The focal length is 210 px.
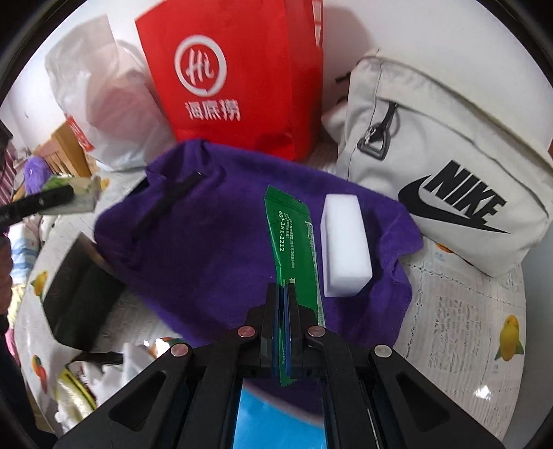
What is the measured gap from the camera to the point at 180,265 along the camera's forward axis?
0.690ft

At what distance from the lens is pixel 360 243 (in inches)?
6.17

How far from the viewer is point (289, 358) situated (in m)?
0.067

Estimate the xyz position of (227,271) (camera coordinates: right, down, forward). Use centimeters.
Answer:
(-5.3, 3.6, 20.4)

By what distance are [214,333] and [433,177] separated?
0.247m

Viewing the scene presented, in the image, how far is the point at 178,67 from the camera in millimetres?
187

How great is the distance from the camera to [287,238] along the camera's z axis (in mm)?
136

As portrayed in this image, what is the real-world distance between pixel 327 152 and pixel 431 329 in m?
0.283

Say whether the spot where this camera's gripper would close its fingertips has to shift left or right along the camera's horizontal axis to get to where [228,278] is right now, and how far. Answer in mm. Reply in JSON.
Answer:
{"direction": "left", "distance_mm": 52}

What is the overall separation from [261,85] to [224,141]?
0.360ft

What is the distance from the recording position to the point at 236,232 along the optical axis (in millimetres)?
230

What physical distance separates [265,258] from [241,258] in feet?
0.081

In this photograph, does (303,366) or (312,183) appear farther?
(312,183)

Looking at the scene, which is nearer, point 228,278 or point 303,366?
point 303,366

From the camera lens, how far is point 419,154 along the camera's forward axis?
0.529ft

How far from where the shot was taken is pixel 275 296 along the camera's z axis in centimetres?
10.3

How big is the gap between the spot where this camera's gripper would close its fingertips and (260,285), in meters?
0.069

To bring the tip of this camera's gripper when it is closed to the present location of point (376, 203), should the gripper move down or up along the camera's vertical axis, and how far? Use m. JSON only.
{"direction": "up", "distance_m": 0.070}

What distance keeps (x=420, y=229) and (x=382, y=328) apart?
0.419 feet

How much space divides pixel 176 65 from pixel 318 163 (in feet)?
0.815

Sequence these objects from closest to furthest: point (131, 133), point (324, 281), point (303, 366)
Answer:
point (303, 366)
point (324, 281)
point (131, 133)

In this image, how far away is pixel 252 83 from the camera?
18.5cm

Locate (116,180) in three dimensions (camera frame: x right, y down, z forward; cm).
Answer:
(-33.3, -11.1, 32.5)

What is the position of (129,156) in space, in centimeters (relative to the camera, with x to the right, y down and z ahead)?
(-27.3, -14.1, 29.4)

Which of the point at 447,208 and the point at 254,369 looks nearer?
the point at 254,369

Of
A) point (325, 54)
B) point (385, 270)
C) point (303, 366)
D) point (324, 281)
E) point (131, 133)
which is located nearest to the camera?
point (303, 366)

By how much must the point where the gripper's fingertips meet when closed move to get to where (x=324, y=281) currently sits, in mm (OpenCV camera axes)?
(39, 6, 60)
